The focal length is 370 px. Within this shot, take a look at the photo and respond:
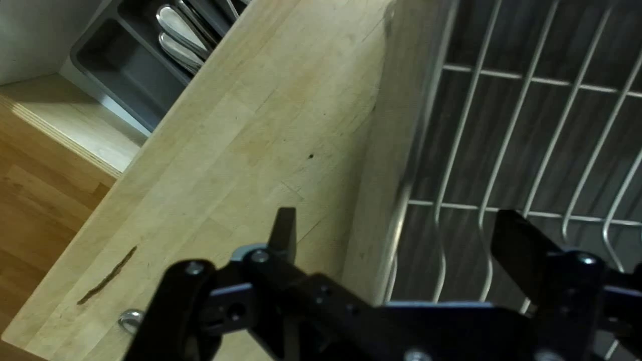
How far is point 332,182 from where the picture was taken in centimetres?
28.4

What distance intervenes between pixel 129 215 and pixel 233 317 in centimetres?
21.1

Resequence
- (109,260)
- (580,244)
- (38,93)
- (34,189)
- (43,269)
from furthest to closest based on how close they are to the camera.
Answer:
(43,269) → (34,189) → (38,93) → (109,260) → (580,244)

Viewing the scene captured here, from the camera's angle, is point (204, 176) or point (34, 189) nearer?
point (204, 176)

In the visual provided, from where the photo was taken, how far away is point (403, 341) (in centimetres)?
7.3

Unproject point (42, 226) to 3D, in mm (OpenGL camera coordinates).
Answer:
(-1017, -161, -1337)

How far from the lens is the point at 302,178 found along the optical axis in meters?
0.281

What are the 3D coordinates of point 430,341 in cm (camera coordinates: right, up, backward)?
(2.4, -3.6, -8.3)

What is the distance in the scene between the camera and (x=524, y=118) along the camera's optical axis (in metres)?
0.228

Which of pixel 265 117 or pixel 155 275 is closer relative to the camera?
pixel 265 117

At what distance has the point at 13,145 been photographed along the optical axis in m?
1.208

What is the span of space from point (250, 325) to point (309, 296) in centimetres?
3.8

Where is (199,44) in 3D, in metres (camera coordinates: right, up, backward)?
(-0.127, 0.142, -0.379)

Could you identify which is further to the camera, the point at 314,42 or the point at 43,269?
the point at 43,269

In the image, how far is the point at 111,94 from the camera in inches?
15.70

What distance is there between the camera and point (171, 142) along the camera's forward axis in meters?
0.264

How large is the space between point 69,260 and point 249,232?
0.486 ft

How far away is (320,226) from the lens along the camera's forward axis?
0.300 m

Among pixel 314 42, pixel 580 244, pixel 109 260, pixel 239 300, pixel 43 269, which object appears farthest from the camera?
pixel 43 269

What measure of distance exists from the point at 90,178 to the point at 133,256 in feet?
3.825

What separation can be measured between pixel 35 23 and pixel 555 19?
0.397 m

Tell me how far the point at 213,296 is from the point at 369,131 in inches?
7.42

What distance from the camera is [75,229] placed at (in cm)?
134.9
